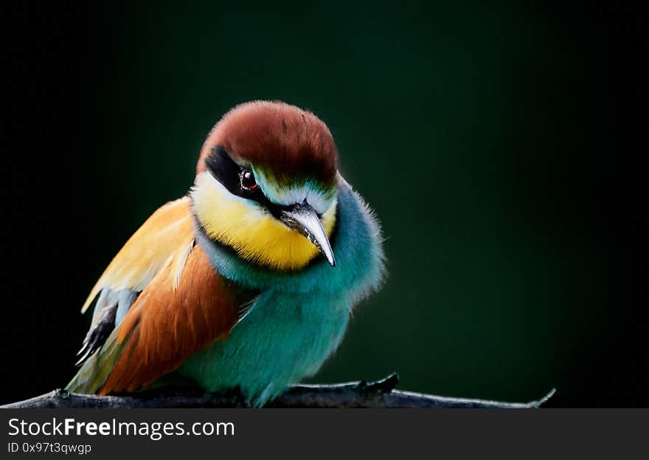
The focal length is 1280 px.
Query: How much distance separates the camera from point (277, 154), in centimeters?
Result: 34.9 cm.
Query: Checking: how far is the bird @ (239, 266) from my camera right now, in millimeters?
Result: 380 mm.
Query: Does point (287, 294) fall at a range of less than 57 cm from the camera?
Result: Yes.
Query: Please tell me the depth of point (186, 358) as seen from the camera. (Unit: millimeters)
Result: 395 mm.
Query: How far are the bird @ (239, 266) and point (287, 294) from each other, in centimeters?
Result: 1.8 cm.
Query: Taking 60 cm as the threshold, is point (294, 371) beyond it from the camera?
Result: No.
